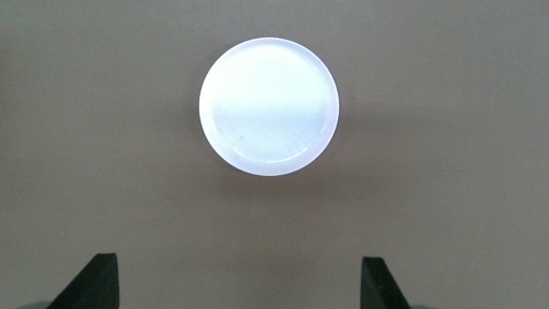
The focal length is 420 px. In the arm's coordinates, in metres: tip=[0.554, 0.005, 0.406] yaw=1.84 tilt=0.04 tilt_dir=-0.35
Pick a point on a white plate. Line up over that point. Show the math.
White plate: pixel (269, 102)
Going straight down, the gripper lands at: (266, 116)
Gap right in the picture ≈ 0.004 m
Gap up in the picture ≈ 0.020 m
Picture right, in the arm's axes = (cos(yaw), sin(yaw)) = (cos(1.84), sin(1.84)) = (-0.266, 0.964)
Picture up, in the arm's axes = (-sin(yaw), cos(yaw)) = (-0.964, -0.266)
Move = gap right * picture right + gap up * picture up = 0.004 * (-0.266, 0.964) + 0.020 * (-0.964, -0.266) = (-0.020, -0.001) m
New position = tip + move = (0.554, 0.005) + (-0.020, -0.001) = (0.534, 0.004) m
Length of the move = sqrt((-0.020)^2 + (-0.001)^2) = 0.02002 m
Already lined up (within 0.02 m)? 0.02002 >= 0.02, so no
